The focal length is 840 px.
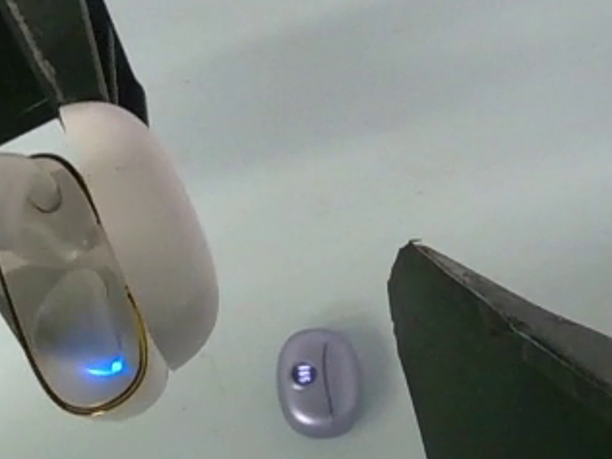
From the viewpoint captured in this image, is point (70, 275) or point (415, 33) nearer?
point (70, 275)

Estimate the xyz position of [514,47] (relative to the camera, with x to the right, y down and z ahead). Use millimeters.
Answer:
(152, -137, 651)

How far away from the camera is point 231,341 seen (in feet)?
1.746

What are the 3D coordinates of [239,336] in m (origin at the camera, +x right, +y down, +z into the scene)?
(-0.044, 0.067, 0.534)

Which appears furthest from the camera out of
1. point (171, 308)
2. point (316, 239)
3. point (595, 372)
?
point (316, 239)

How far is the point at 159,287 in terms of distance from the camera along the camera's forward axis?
13.4 centimetres

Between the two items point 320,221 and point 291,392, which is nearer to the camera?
point 291,392

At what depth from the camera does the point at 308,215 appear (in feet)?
1.898

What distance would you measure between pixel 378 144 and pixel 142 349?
0.481 m

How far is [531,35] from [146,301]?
0.577 meters

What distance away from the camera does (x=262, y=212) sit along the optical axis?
22.89 inches

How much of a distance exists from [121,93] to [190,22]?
0.491 metres

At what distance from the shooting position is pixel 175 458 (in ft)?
1.624

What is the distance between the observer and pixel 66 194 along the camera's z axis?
14.7cm

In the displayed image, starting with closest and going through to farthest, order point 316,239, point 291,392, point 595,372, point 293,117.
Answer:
point 595,372 → point 291,392 → point 316,239 → point 293,117

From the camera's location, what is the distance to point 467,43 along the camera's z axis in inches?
25.79

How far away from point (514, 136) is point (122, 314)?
0.504m

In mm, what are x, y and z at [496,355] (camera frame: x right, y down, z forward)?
(23, 16, 113)

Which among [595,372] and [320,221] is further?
[320,221]

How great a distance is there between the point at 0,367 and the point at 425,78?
36.7 cm

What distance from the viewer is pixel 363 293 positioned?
0.547m

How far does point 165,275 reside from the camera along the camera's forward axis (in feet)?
0.442

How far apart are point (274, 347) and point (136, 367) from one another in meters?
0.391
